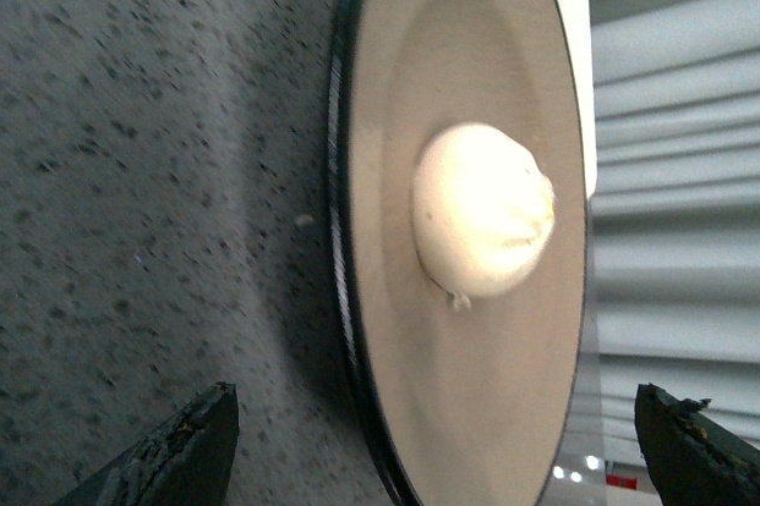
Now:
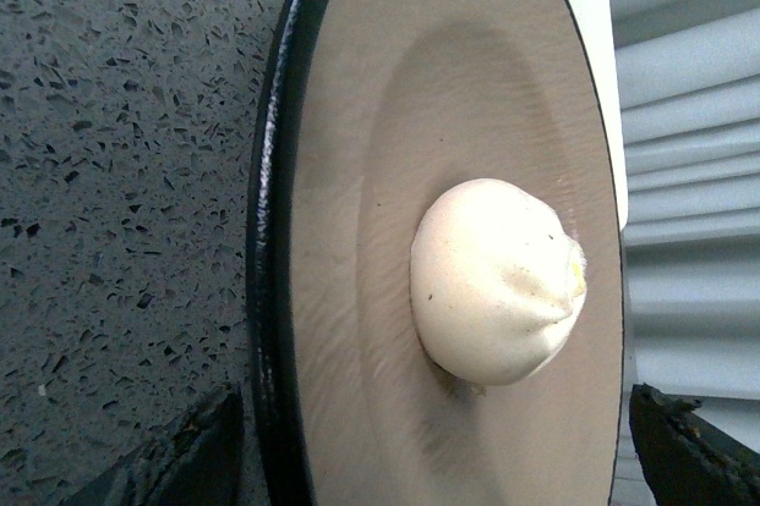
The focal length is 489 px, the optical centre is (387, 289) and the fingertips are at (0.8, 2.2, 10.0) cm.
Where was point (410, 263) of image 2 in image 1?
[412, 190]
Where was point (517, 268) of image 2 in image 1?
[499, 194]
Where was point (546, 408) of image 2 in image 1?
[518, 327]
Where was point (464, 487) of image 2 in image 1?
[450, 382]
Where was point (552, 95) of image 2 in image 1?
[532, 60]
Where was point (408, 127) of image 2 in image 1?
[412, 76]
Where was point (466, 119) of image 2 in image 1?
[459, 74]
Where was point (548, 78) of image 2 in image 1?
[529, 44]
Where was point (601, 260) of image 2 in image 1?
[569, 212]
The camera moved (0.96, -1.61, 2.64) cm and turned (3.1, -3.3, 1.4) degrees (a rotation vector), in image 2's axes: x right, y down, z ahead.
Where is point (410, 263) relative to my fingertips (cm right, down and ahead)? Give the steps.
Match in image 1: (412, 190)
Lens distortion: small
With the camera's turn undone = (412, 190) rotated by (-3.1, 3.3, -1.4) degrees = (438, 216)
Parallax in y = 216 - 263 = -47 px
Pixels from centre = 216 - 289 = -73 px
Depth = (focal length × move down - pixels from centre × move ahead) / parallax = (489 × (-1.61) - (-73) × 2.64) / (-47) = (-787.29 - (-192.72)) / (-47) = -594.57 / (-47) = 12.7 cm
Right of the camera = (x - centre x) × depth / focal length = (410 - 387) × 12.7 / 489 = 0.6 cm
Down from the camera = (y - centre y) × depth / focal length = (263 - 289) × 12.7 / 489 = -0.7 cm
Offset = (right, down, depth) - fingertips = (0.6, -0.7, 12.7) - (0.8, 2.2, 10.0) = (-0.2, -2.9, 2.7) cm
Between the fingers? no
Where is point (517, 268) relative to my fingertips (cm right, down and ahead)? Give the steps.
Match in image 1: (499, 194)
Lens distortion: small
With the camera's turn undone = (499, 194) rotated by (-3.1, 3.3, -1.4) degrees = (526, 217)
Parallax in y = 217 - 268 = -51 px
Pixels from centre = 217 - 289 = -72 px
Depth = (focal length × move down - pixels from centre × move ahead) / parallax = (489 × (-1.61) - (-72) × 2.64) / (-51) = (-787.29 - (-190.08)) / (-51) = -597.21 / (-51) = 11.7 cm
Right of the camera = (x - centre x) × depth / focal length = (517 - 387) × 11.7 / 489 = 3.1 cm
Down from the camera = (y - centre y) × depth / focal length = (268 - 289) × 11.7 / 489 = -0.5 cm
Offset = (right, down, depth) - fingertips = (3.1, -0.5, 11.7) - (0.8, 2.2, 10.0) = (2.3, -2.7, 1.7) cm
Between the fingers? no
